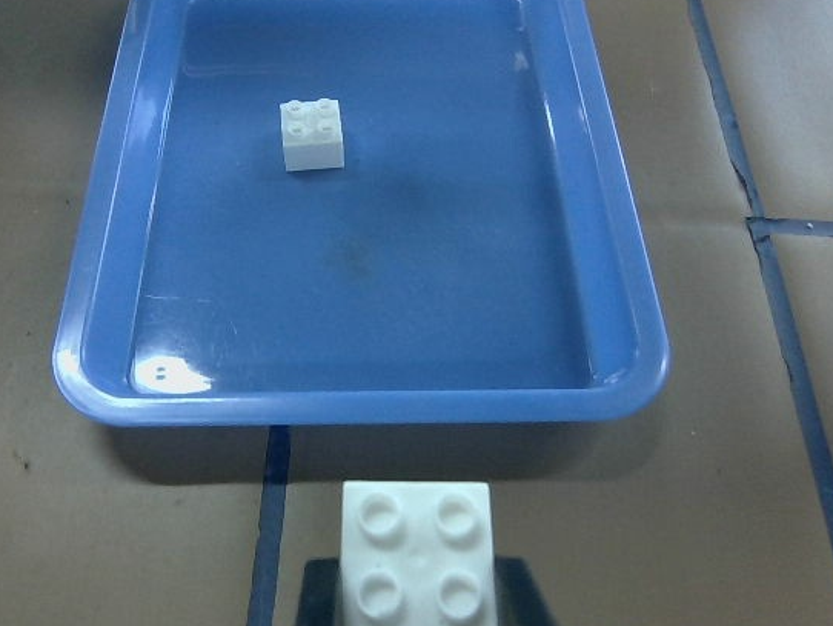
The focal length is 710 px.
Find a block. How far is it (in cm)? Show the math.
Position in the image: (415, 554)
Edge pixels: (340, 561), (492, 561)
Apparent span = 492 - 340 = 152 px
True span ~ 3.1 cm
Distance from the camera = focal length * true span / apparent span = 710 * 3.1 / 152 = 14.5 cm
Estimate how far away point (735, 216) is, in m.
0.377
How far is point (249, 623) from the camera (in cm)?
27.9
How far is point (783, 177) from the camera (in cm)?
38.9
